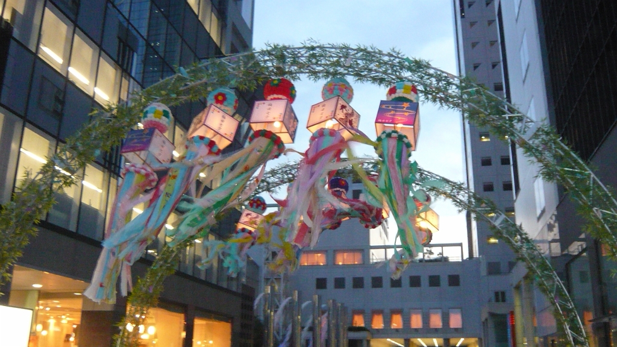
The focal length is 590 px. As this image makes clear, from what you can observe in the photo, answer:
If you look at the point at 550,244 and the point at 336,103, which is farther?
the point at 550,244

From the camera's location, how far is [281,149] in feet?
27.0

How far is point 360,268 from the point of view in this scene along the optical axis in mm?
42625

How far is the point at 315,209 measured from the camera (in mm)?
7895

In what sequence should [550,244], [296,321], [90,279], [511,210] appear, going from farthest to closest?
[511,210] > [296,321] > [550,244] > [90,279]

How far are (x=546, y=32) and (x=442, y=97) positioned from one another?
31.2 feet

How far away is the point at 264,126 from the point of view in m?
8.34

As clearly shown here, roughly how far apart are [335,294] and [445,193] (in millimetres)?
29536

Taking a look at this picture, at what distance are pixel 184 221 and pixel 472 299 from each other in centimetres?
3603

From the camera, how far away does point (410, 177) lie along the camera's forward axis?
7832 mm

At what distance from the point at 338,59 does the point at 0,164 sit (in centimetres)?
666

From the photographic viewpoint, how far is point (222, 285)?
21.5 meters

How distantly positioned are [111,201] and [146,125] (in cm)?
712

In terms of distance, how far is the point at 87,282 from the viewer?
13.3m

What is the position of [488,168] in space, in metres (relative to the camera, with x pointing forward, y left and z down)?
(46.84, -14.41, -0.41)

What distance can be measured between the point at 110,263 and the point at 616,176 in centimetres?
892

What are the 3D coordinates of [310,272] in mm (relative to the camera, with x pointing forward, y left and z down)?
(43438, -156, 7338)

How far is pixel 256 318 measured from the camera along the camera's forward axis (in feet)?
122

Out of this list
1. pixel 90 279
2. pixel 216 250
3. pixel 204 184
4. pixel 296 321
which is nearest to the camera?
pixel 204 184

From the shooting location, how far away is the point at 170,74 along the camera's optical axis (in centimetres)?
1820

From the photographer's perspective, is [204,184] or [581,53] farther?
[581,53]

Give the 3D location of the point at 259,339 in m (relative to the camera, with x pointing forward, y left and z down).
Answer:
(35.59, 2.98, 10.07)

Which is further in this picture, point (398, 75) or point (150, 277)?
point (150, 277)
